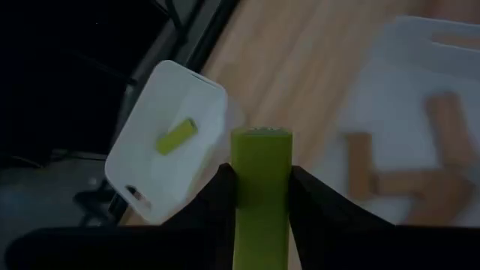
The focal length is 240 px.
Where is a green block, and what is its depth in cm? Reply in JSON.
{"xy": [184, 130], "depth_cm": 39.0}
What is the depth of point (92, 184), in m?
1.822
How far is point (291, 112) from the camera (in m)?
0.340
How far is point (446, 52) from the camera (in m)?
0.236
